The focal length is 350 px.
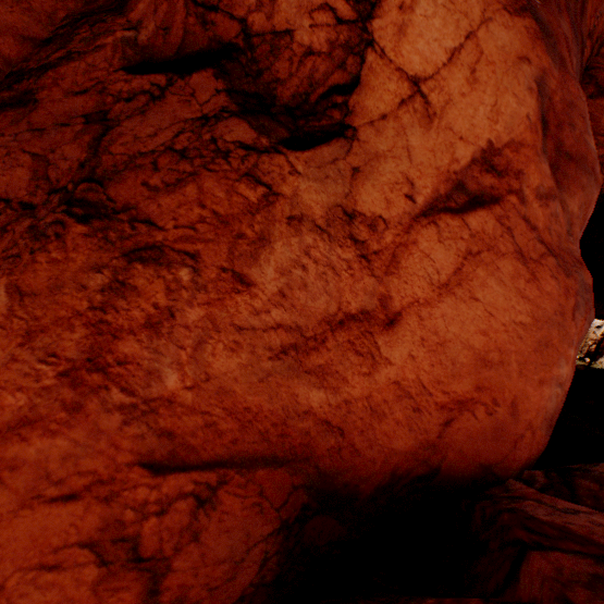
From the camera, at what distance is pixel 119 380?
16.3ft

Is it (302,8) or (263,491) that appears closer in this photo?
(263,491)

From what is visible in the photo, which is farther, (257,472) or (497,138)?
(497,138)

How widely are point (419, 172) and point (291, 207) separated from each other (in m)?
2.74

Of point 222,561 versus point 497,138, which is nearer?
point 222,561

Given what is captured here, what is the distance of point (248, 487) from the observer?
5.56 metres

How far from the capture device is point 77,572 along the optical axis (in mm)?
4319

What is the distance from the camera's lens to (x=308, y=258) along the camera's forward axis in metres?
5.85

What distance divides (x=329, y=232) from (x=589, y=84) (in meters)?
20.8

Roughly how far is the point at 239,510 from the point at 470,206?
6.98 m

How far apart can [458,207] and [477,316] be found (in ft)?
7.14

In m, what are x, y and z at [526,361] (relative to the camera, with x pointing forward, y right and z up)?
(7.30, 4.86, -1.30)

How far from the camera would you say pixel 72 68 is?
7.61 m

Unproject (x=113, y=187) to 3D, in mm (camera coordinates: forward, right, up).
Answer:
(5741, -2989, 1812)

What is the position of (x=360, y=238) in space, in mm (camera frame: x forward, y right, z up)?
(6101, 1041, 1097)

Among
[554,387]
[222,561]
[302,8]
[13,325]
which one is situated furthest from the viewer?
[554,387]

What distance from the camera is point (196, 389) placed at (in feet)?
17.2

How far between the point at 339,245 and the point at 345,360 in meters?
2.01

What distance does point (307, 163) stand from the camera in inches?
250

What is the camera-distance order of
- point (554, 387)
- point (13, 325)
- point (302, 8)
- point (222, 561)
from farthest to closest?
point (554, 387)
point (302, 8)
point (222, 561)
point (13, 325)

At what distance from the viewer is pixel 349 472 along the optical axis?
6.44 m

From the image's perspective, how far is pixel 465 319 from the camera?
662 centimetres

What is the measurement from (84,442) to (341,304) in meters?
4.16
